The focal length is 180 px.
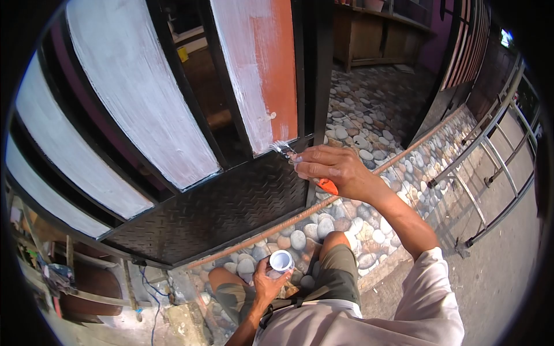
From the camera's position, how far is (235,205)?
46.6 cm

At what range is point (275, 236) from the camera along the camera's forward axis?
2.448 ft

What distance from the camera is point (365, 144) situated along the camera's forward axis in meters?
0.942

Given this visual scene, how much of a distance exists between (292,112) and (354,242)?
680 millimetres

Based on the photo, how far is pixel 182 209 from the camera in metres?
0.369

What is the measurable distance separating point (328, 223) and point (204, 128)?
2.222 ft

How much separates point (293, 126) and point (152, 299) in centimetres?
118.8

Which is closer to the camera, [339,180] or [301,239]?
[339,180]

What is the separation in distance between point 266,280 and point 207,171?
0.300 metres

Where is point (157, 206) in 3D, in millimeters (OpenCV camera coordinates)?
(-260, 64, 315)

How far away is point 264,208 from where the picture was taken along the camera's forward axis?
0.570 m

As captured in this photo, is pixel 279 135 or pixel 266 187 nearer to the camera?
pixel 279 135

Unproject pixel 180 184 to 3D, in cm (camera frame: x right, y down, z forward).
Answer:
(-18.9, 1.4, 31.0)

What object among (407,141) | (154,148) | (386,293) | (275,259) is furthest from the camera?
(407,141)

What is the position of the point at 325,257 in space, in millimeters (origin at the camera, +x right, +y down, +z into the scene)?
(176, 299, 598)

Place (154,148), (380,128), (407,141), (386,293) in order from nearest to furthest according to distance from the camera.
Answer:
(154,148) → (386,293) → (407,141) → (380,128)

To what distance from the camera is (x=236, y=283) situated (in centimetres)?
56.8

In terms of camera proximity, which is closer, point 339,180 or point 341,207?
point 339,180

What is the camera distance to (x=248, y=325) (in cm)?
31.9

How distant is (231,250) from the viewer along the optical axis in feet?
2.321

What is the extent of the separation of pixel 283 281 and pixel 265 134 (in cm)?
35.4

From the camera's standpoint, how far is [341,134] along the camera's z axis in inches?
39.12

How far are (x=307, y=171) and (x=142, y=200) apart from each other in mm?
324
